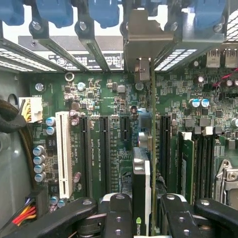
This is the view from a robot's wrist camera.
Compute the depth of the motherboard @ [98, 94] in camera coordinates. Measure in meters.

The motherboard @ [98, 94] sits about 0.200 m away.

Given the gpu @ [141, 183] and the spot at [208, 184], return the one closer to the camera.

The nearer one is the gpu @ [141, 183].

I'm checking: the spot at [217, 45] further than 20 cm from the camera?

No

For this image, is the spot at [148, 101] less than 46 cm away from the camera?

Yes

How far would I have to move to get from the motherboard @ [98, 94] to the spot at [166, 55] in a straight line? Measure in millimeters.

It's about 99 mm.

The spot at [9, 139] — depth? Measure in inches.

That's 6.9 in.

